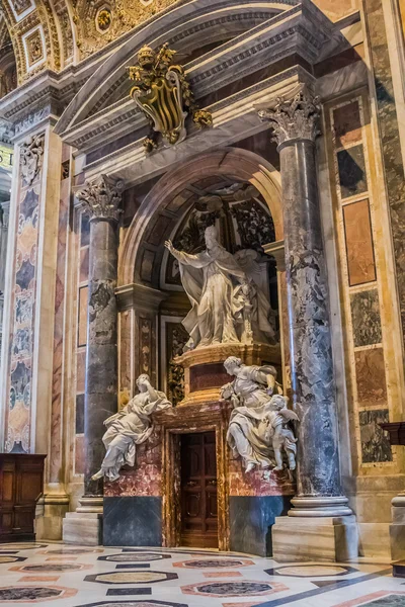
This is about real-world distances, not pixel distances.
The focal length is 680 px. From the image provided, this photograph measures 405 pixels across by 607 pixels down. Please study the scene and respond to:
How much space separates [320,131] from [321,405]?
3.80 metres

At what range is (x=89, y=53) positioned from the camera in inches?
511

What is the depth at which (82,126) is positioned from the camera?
1142cm

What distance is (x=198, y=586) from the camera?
576cm

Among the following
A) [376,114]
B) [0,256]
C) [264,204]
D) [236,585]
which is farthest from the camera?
[0,256]

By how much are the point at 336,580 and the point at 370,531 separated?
6.75 ft

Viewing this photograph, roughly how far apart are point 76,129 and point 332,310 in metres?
5.61

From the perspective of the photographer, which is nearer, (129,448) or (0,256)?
(129,448)

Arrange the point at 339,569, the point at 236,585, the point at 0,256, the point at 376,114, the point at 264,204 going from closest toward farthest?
the point at 236,585, the point at 339,569, the point at 376,114, the point at 264,204, the point at 0,256

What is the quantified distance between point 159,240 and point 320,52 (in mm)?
4018

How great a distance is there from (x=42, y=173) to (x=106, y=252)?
2.81 metres

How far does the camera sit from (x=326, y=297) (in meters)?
8.70

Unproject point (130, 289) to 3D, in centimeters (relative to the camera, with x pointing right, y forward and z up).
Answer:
(-118, 1108, 22)

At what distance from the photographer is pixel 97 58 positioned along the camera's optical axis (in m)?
12.7

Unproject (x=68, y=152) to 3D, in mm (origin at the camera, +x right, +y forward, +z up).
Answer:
(-2557, 12930, 2885)

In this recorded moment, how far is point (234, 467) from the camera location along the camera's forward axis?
8.68m

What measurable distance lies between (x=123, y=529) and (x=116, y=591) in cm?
414

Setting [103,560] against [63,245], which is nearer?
[103,560]

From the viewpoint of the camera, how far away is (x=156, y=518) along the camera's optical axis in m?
9.39

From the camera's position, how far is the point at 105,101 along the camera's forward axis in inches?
462

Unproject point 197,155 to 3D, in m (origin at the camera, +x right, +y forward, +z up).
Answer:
(-0.07, 10.75, 2.35)

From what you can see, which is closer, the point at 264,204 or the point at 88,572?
the point at 88,572

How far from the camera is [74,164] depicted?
1279 centimetres
